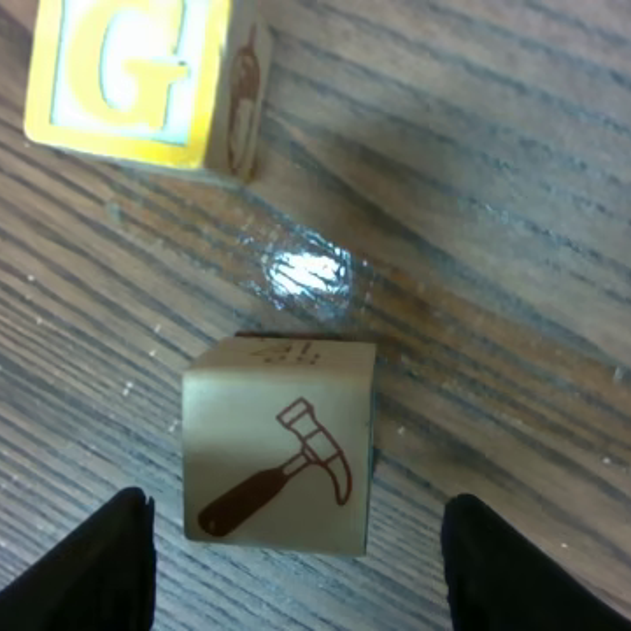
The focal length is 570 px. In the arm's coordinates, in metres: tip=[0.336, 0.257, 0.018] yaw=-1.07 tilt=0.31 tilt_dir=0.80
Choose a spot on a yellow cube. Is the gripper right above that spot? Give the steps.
Yellow cube: at (148, 69)
Where the gripper would land: (310, 521)
Gap right in the picture ~ -0.024 m
Gap up in the picture ~ 0.073 m
Picture right, in the arm's axes = (cos(yaw), sin(yaw)) = (cos(-1.07), sin(-1.07)) = (0.480, -0.877)
Picture up, in the arm's axes = (-sin(yaw), cos(yaw)) = (0.877, 0.480)
Move = gap right * picture right + gap up * picture up = -0.024 * (0.480, -0.877) + 0.073 * (0.877, 0.480) = (0.053, 0.056) m
Target = tip + move = (0.336, 0.257) + (0.053, 0.056) = (0.389, 0.313) m
Length of the move = sqrt(0.053**2 + 0.056**2) = 0.077 m
Lined up (within 0.02 m)? 0.077 >= 0.02, so no
